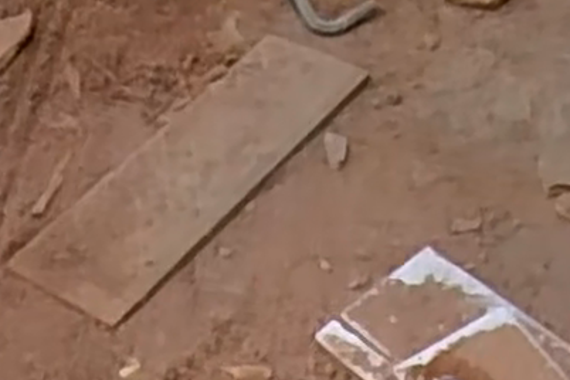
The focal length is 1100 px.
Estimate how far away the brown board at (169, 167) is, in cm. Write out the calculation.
Edges: (57, 298), (328, 53)
Real span ≈ 26.6 cm
Span in pixels = sqrt((328 - 57)^2 + (298 - 53)^2) = 365 px
Distance = focal length * real span / span in pixels = 1100 * 26.6 / 365 = 80.2 cm
